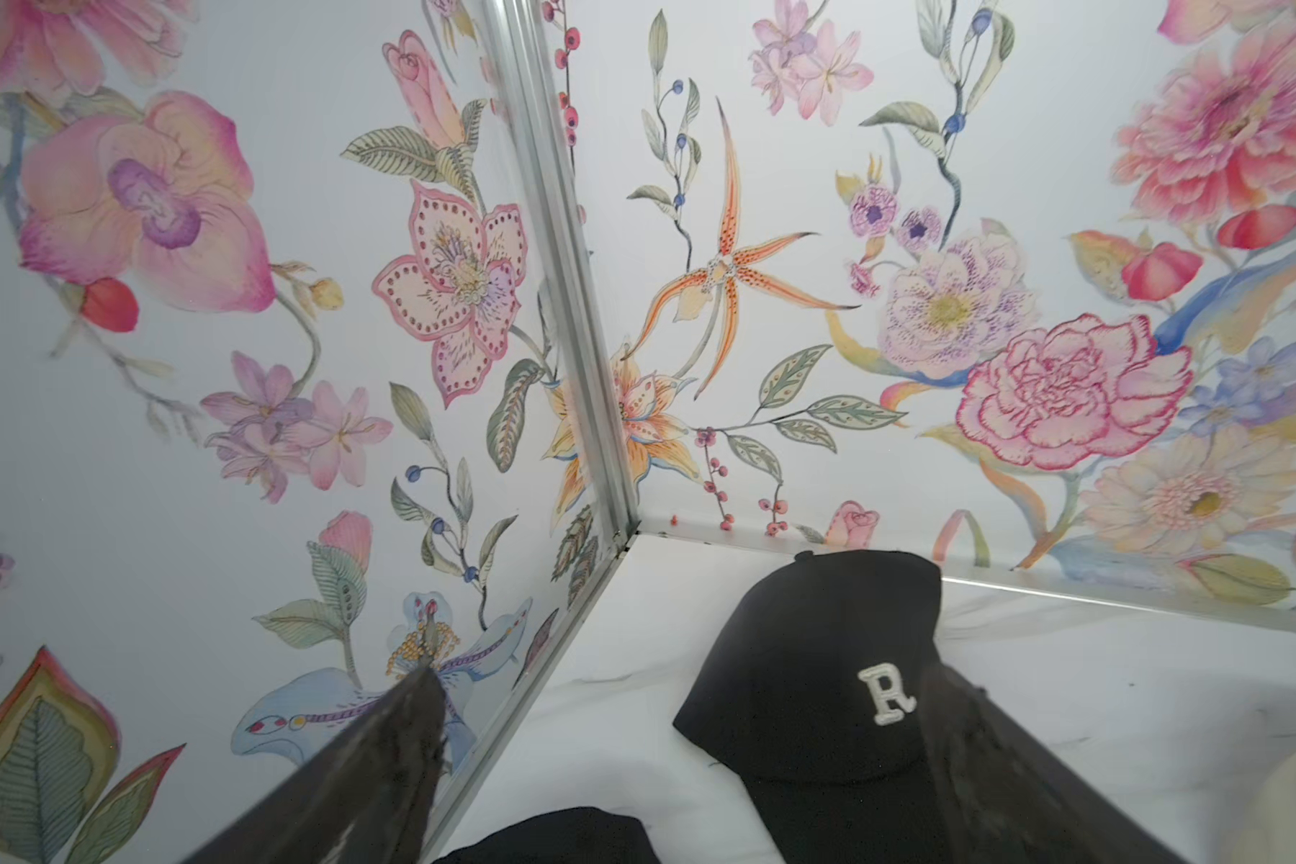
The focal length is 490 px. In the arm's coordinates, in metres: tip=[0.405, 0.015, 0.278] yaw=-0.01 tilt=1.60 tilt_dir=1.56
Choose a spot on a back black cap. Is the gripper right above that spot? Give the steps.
Back black cap: pixel (815, 674)
Where the gripper would land: below the image
Gap right in the image ≈ 0.066 m
Gap up in the image ≈ 0.159 m
Image right, in the arm's axes = (cos(yaw), sin(yaw)) = (cos(-0.01), sin(-0.01)) = (1.000, -0.010)
Image up, in the arm's axes = (-sin(yaw), cos(yaw)) = (0.010, 1.000)
Move = gap right × image right + gap up × image up = 0.066 × (1.000, -0.010) + 0.159 × (0.010, 1.000) = (0.068, 0.158) m
Target = tip + move = (0.405, 0.015) + (0.068, 0.158) = (0.473, 0.173) m
Length of the move = √(0.068² + 0.158²) = 0.172 m
Lined up (within 0.02 m)? 0.172 ≥ 0.02, so no
